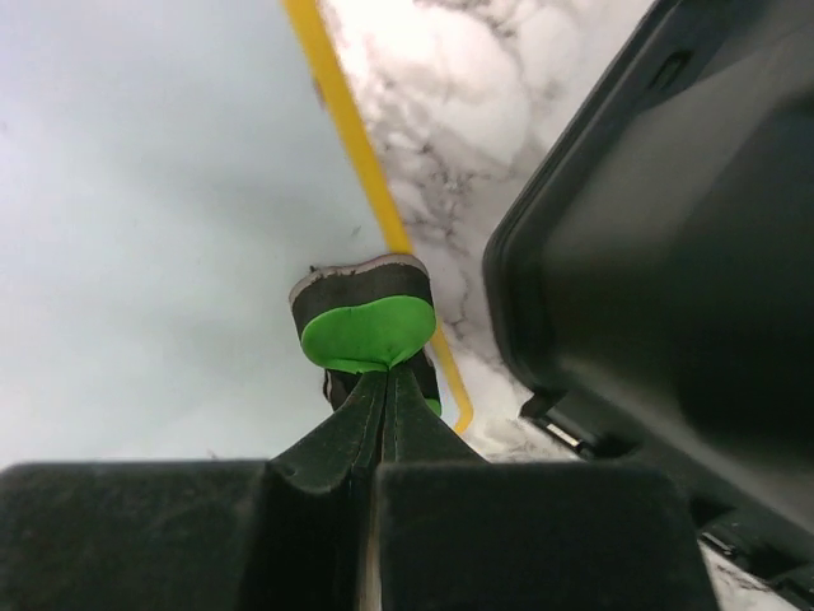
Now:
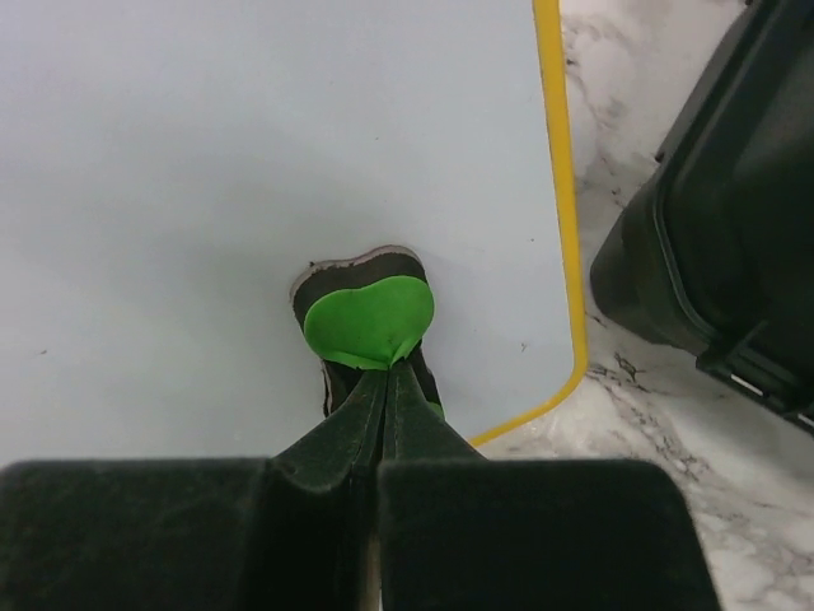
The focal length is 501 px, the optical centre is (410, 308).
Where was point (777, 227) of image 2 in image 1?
[561, 320]
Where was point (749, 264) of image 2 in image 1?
[548, 342]
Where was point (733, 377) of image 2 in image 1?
[550, 427]
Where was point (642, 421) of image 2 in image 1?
hidden
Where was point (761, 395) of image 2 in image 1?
[574, 446]
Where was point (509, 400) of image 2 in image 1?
hidden
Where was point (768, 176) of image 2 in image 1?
[559, 269]
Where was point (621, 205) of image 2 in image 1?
hidden
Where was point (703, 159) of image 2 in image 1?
[532, 224]
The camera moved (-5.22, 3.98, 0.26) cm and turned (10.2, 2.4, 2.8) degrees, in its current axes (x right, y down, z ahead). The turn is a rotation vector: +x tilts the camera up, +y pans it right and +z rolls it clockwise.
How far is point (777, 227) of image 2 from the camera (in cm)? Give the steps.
Match in image 1: (561, 320)
Lens distortion: small
Corrected for the turn = (561, 320) rotated by (-10.2, -2.4, -2.8) degrees = (544, 403)
Shift in x = 544 - 777 = -233 px
Pixels from centre = 544 - 410 = 134 px
Depth = (focal length · move right - pixels from centre · move ahead) / shift = (501 · (-5.22) - 134 · 0.26) / (-233) = (-2615.22 - 34.84) / (-233) = -2650.06 / (-233) = 11.4 cm
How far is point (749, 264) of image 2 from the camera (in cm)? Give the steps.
Match in image 1: (548, 342)
Lens distortion: small
Corrected for the turn = (548, 342) rotated by (-10.2, -2.4, -2.8) degrees = (533, 426)
Shift in x = 533 - 749 = -216 px
Pixels from centre = 533 - 410 = 123 px
Depth = (focal length · move right - pixels from centre · move ahead) / shift = (501 · (-5.22) - 123 · 0.26) / (-216) = (-2615.22 - 31.98) / (-216) = -2647.2 / (-216) = 12.3 cm
